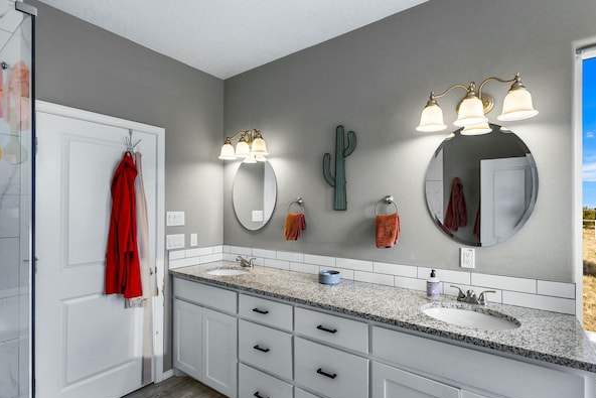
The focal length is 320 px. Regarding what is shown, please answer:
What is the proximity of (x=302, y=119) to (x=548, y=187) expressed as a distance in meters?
1.72

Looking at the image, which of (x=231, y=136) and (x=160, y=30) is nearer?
(x=160, y=30)

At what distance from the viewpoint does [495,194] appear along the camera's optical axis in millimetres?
1777

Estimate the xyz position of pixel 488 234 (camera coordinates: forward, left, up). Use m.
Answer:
(1.79, -1.08, -0.20)

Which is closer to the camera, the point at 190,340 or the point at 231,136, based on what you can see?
the point at 190,340

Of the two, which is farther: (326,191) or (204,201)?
(204,201)

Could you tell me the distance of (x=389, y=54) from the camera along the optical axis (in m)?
2.19

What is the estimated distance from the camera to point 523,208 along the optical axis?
1.69 meters

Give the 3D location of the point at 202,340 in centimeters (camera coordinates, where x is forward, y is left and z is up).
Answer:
(245, 72, -107)

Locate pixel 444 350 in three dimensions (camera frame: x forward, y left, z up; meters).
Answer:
(1.39, -0.64, -0.66)

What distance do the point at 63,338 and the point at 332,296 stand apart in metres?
1.80

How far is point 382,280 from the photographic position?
2157mm

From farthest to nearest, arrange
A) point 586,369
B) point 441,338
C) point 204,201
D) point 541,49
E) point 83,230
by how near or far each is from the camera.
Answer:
point 204,201, point 83,230, point 541,49, point 441,338, point 586,369

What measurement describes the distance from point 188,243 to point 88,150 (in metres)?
1.08

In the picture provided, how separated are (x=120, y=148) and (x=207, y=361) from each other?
173 cm

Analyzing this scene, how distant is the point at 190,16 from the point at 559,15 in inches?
85.9

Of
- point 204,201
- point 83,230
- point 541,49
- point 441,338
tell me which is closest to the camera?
point 441,338

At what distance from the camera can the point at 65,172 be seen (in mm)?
2171

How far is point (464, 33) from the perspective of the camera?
1.89 m

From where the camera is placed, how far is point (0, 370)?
941mm

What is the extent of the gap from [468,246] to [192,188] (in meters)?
2.28

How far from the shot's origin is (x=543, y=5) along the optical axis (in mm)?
1653

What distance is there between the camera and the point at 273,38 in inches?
98.2
